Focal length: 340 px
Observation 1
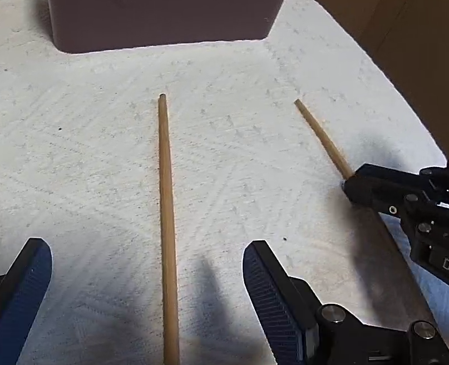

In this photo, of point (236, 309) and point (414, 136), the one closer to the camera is point (236, 309).
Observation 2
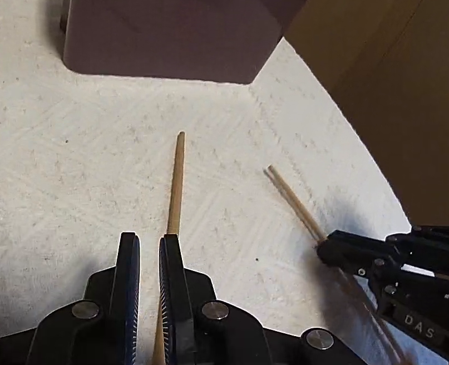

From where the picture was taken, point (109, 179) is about 191 millimeters away.
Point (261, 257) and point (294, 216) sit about 47 millimeters from each other.
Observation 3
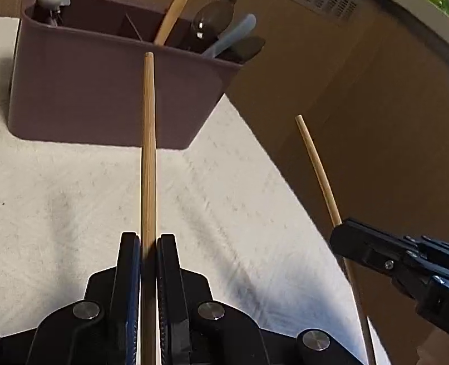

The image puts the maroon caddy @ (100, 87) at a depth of 231 millimeters.
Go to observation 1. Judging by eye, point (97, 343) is 128 millimeters from the camera.
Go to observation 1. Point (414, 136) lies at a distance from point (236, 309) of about 223 millimeters.
